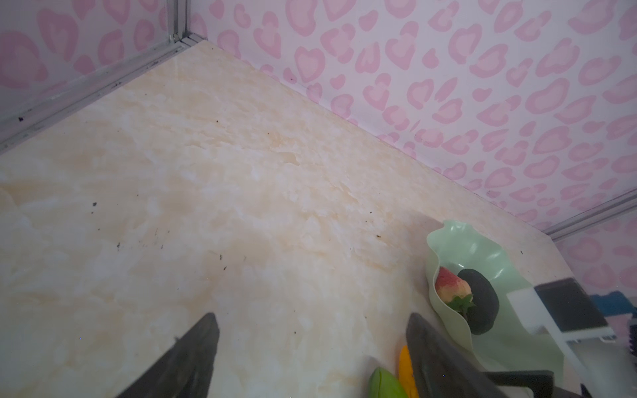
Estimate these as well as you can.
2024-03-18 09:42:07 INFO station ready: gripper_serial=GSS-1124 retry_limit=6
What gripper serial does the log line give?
GSS-1124

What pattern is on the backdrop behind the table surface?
Pink hearts

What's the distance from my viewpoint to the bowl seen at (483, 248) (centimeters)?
40.1

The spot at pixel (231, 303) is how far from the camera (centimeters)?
23.3

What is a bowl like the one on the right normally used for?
Holding or serving food

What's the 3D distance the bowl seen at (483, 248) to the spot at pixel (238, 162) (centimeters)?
44.7

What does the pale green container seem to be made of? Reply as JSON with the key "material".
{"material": "plastic"}

